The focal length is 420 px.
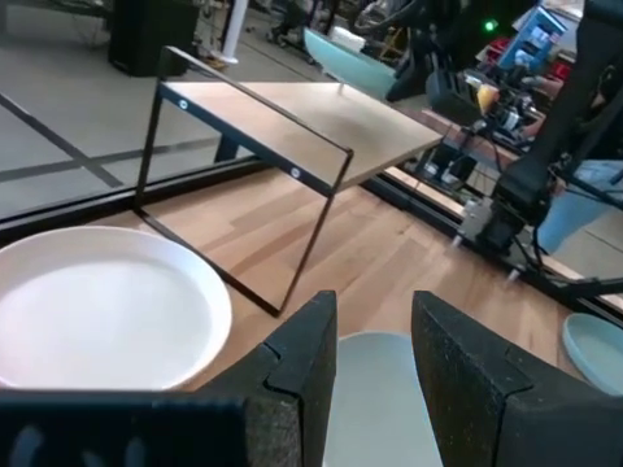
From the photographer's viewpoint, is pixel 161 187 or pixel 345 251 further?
pixel 345 251

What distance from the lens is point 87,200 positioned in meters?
0.444

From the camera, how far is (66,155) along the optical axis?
2.119 meters

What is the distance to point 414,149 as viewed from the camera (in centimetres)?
54.2

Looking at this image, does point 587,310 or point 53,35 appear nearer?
point 587,310

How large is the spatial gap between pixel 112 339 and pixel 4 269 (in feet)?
0.337

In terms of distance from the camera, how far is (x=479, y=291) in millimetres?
605

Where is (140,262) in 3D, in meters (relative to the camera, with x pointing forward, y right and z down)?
(0.413, -0.162, 0.028)

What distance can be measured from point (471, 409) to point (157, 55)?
378.5cm

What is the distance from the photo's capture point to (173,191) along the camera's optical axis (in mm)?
527

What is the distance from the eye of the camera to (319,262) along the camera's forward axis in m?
0.524

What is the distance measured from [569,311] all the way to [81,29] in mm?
4343

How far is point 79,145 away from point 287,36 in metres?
3.663

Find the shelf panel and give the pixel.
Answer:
(313, 123)

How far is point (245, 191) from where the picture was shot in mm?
608

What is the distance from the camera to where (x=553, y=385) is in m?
0.058

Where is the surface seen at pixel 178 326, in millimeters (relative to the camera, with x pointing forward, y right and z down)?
(365, -112, 79)
